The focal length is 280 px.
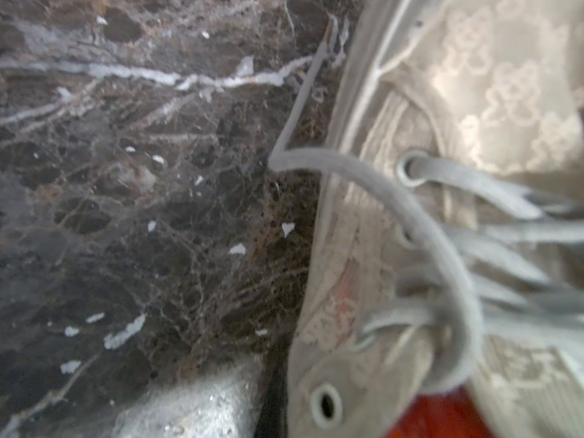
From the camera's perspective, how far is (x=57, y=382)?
0.355 ft

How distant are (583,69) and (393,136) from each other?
0.143ft

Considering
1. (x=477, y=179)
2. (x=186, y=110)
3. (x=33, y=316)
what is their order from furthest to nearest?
(x=186, y=110) > (x=33, y=316) > (x=477, y=179)

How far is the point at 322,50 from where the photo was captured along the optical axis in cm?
16.7

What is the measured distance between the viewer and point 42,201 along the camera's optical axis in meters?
0.113

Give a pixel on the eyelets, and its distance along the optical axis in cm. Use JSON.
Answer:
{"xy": [322, 401], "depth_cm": 6.1}

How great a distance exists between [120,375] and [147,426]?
0.024 metres

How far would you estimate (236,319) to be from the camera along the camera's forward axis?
0.135m

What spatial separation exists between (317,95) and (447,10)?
10.3 centimetres

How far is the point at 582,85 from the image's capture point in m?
0.065

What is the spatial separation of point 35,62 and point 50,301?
0.095 metres

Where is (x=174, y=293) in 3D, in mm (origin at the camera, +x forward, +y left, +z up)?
(127, 54, -32)

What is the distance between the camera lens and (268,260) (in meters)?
0.144

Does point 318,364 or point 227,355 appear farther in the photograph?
point 227,355

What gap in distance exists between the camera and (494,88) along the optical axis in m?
0.065

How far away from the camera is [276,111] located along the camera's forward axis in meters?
0.153

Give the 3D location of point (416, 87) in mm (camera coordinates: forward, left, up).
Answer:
(67, -30, 30)

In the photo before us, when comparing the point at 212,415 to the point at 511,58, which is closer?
the point at 511,58
